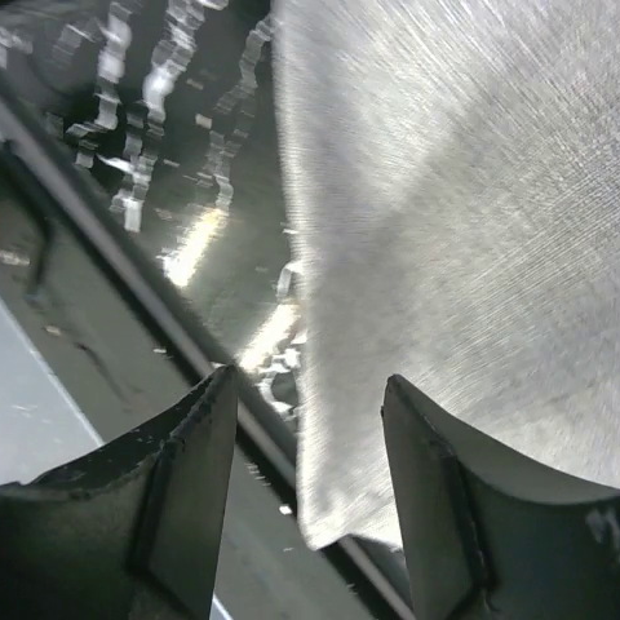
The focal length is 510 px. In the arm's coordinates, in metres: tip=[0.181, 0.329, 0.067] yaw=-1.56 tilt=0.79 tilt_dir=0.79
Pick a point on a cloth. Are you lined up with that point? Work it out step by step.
Cloth: at (503, 162)
Going straight down, the gripper lands at: (369, 340)
Gap right in the picture ≈ 0.039 m
Gap up in the picture ≈ 0.061 m
Picture right, in the arm's axes = (cos(yaw), sin(yaw)) = (cos(-1.56), sin(-1.56)) = (0.011, -1.000)
Picture up, in the arm's axes = (-sin(yaw), cos(yaw)) = (1.000, 0.011)
Move = gap right × picture right + gap up × picture up = 0.039 × (0.011, -1.000) + 0.061 × (1.000, 0.011) = (0.061, -0.038) m
Target = tip + move = (0.181, 0.329) + (0.061, -0.038) = (0.242, 0.291) m
Distance to move = √(0.061² + (-0.038)²) = 0.072 m
Lined up (within 0.02 m)? 0.072 ≥ 0.02, so no
